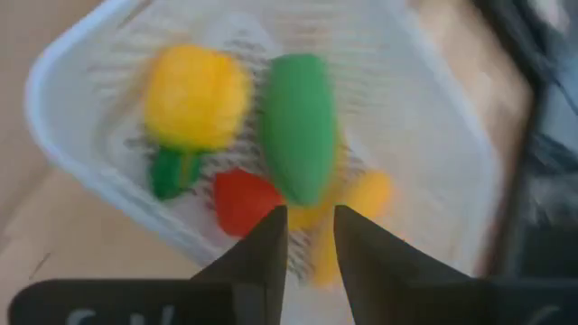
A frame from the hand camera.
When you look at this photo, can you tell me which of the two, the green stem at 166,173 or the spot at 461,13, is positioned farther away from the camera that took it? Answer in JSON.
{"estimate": "spot at 461,13"}

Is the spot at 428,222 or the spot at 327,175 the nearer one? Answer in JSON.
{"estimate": "spot at 327,175"}

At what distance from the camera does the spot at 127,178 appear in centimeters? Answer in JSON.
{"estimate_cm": 15.9}

